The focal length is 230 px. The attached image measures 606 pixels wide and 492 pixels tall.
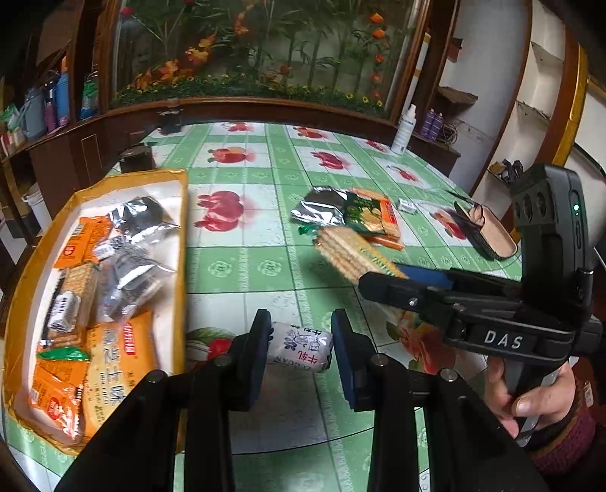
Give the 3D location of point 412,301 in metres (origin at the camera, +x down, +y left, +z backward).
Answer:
(0.027, -0.064, -0.121)

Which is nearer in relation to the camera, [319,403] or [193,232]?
[319,403]

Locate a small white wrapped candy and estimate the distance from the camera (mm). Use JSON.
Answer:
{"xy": [299, 347], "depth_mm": 109}

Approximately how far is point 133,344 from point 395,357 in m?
0.216

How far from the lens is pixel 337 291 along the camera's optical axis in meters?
0.227

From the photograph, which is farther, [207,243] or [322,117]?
[322,117]

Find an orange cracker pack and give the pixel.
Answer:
[108, 369]

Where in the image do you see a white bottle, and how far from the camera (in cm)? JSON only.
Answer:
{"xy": [403, 131], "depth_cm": 60.5}

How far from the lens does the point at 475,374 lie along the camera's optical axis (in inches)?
6.87

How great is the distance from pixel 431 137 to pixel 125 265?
176.0 centimetres

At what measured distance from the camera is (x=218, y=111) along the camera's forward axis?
3.373ft

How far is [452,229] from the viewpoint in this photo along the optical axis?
376 mm

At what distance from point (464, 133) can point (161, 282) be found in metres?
2.014

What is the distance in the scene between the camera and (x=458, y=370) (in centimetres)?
17.8

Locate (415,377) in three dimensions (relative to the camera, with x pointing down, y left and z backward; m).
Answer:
(0.047, -0.043, -0.072)

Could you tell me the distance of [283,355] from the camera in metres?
0.108

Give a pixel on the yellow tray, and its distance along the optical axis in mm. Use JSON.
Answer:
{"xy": [180, 242], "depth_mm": 171}

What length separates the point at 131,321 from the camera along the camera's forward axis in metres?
0.138

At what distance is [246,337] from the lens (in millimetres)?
99

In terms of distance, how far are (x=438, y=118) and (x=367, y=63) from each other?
0.596 metres

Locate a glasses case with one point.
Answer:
(487,237)

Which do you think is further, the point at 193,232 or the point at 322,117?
the point at 322,117
